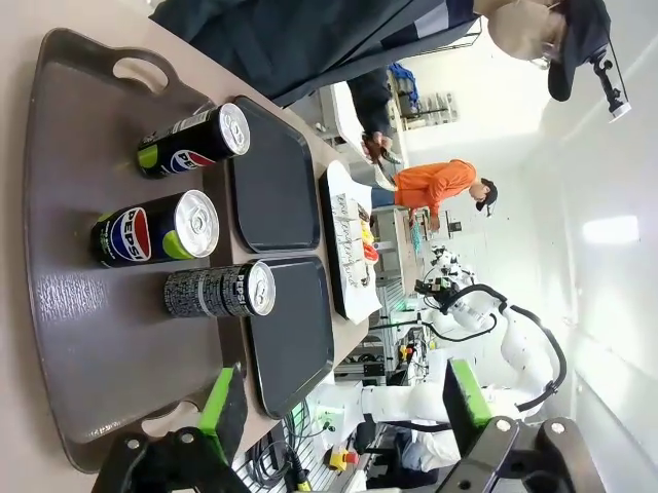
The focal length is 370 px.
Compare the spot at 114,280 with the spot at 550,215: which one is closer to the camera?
the spot at 114,280
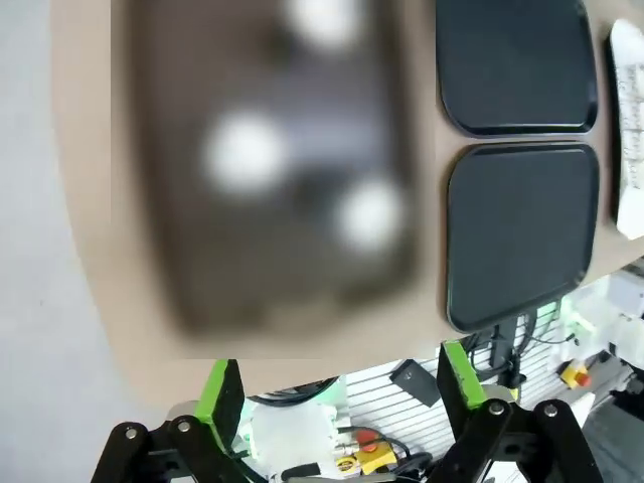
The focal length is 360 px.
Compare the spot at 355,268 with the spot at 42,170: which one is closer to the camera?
the spot at 42,170
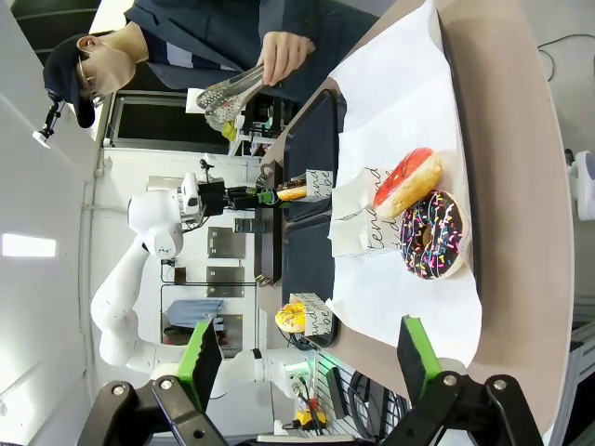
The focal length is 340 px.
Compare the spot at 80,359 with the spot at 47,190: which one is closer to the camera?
the spot at 47,190
